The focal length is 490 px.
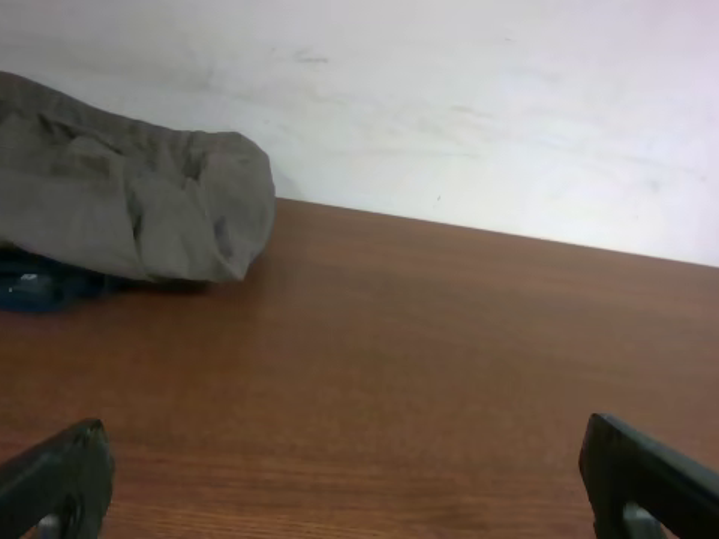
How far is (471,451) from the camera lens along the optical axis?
12.68 inches

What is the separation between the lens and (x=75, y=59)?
0.534 metres

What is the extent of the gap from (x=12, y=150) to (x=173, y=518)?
37.0cm

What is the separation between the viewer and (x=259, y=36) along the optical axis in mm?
528

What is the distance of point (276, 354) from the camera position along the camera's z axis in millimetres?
368

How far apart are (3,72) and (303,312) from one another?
442 millimetres

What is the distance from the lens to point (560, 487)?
1.018ft

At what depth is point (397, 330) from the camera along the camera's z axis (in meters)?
0.423

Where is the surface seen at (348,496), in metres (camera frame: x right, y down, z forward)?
(-0.006, 0.130, 0.277)

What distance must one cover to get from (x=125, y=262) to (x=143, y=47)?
0.308m

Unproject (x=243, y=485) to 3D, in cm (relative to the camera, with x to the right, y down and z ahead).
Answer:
(-6.5, 12.2, 27.0)

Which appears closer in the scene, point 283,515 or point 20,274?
point 283,515

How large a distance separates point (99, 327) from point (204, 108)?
1.020 ft

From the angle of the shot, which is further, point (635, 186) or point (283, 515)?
point (635, 186)

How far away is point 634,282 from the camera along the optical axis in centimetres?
59.7

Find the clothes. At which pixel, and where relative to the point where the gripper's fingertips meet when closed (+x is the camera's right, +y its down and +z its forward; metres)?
[66, 180], offset (-0.231, -0.105, 0.286)

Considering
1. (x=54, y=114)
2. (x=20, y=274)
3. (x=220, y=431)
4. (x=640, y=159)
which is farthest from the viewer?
(x=640, y=159)

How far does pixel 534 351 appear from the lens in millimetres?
434
